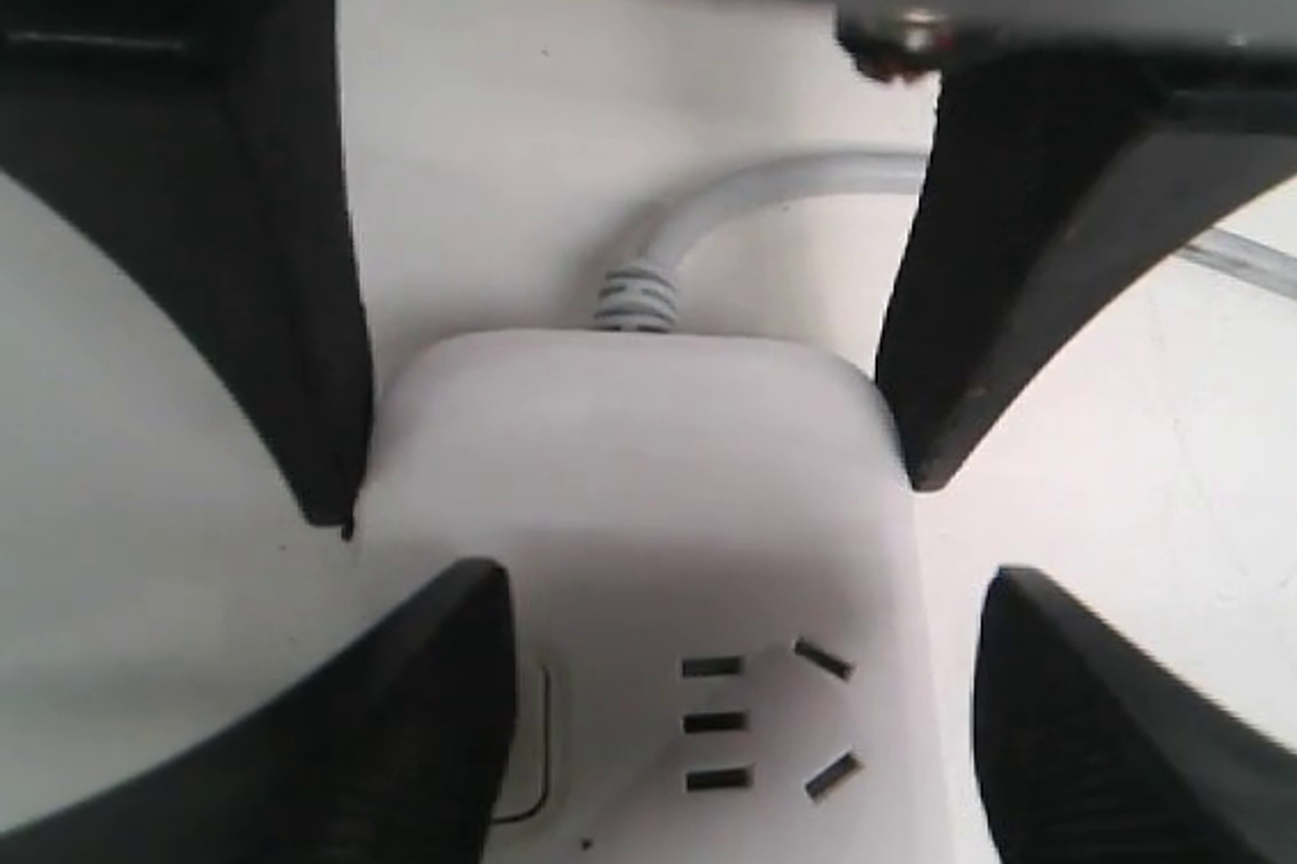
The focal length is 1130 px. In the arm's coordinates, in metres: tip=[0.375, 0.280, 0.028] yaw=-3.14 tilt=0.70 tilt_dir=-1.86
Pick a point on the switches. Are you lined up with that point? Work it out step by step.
Switches: at (532, 743)
Where the gripper would land if it went straight down: (714, 705)
Offset right in the picture ≈ -0.021 m
Offset up in the picture ≈ -0.005 m
Picture right, in the arm's axes = (cos(yaw), sin(yaw)) = (cos(-3.14), sin(-3.14)) = (-1.000, -0.002)
Picture up, in the arm's axes = (-sin(yaw), cos(yaw)) = (0.002, -1.000)
Move = offset right · picture right + offset up · picture up = -0.021 · (-1.000, -0.002) + (-0.005) · (0.002, -1.000) = (0.021, 0.005) m
New position = tip + move = (0.375, 0.280) + (0.021, 0.005) = (0.396, 0.285) m
Length of the move = √(0.021² + 0.005²) = 0.022 m
Lined up (within 0.02 m)? 0.022 ≥ 0.02, so no
